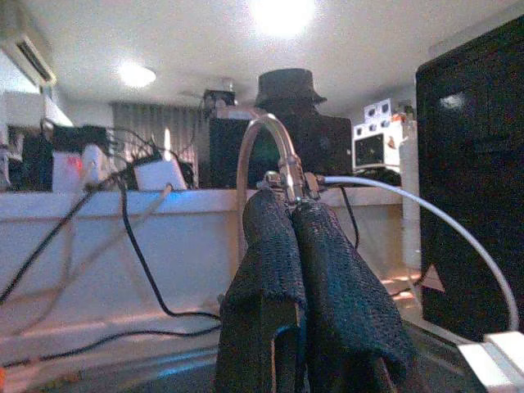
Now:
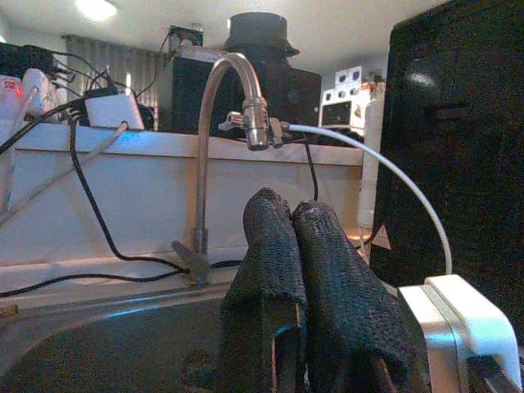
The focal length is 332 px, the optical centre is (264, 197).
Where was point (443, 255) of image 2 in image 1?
[502, 294]
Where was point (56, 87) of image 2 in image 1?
[109, 157]
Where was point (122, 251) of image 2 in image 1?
[170, 307]
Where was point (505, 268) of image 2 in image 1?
out of view
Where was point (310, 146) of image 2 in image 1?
[346, 190]
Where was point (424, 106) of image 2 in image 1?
[460, 142]
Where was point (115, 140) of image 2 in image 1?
[161, 201]
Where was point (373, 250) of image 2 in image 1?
[425, 293]
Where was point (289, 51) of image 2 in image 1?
[317, 100]
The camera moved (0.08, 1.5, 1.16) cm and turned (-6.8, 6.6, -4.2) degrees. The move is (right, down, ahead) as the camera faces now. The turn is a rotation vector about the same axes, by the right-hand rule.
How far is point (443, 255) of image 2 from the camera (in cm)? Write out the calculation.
In image 1: (502, 294)
Lens distortion: small
With the camera's turn undone = (502, 294) rotated by (6.8, -6.6, 4.2) degrees = (437, 261)
Shift in x = 437 − 443 = -6 px, too small to triangulate
Depth ≈ 47.4 cm
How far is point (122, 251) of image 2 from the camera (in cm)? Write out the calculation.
In image 1: (170, 307)
Lens distortion: small
With the camera's turn undone = (170, 307) rotated by (6.8, -6.6, 4.2) degrees = (124, 260)
Shift in y = 260 − 251 = 9 px, too small to triangulate
Depth ≈ 50.5 cm
